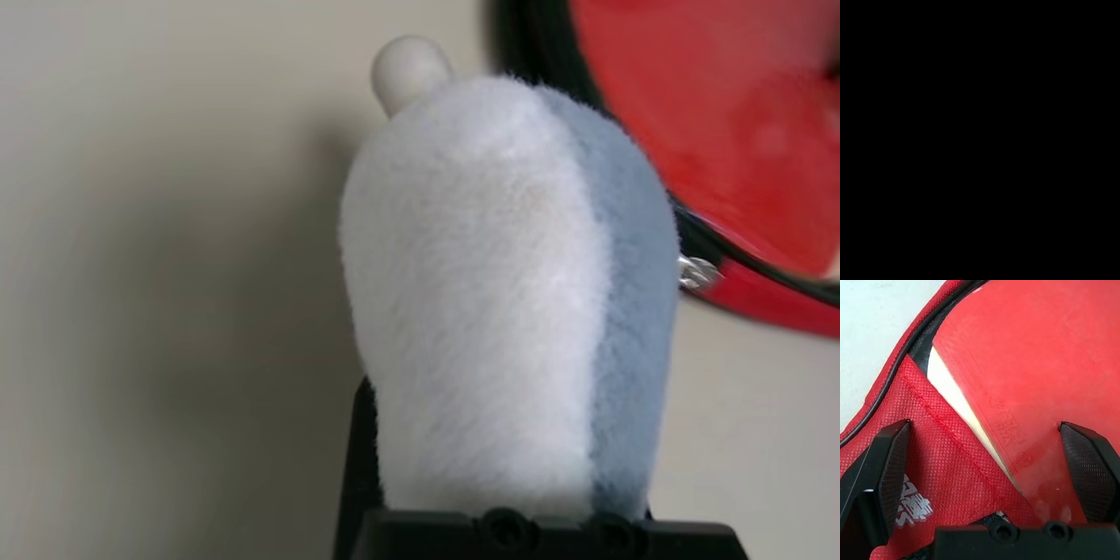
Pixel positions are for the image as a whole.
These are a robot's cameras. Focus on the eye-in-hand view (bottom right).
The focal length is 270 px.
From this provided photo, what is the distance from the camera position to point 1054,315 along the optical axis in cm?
13.2

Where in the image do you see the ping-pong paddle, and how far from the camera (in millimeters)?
(1073, 350), 129 millimeters

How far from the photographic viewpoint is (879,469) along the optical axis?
0.273 feet

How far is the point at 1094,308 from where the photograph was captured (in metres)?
0.135

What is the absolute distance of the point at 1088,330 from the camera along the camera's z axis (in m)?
0.132

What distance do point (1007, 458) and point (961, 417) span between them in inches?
1.07

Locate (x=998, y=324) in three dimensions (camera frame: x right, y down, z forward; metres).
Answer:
(0.009, -0.046, 0.129)

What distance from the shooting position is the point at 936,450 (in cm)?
11.6

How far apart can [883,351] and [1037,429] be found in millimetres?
83

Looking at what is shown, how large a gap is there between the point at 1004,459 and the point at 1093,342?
0.072m

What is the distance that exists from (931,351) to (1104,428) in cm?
8.6

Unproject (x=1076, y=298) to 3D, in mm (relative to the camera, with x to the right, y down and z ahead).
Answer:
(49, -62, 135)

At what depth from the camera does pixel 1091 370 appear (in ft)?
0.416

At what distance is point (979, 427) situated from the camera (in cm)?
11.9

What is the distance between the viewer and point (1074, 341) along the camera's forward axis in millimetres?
130
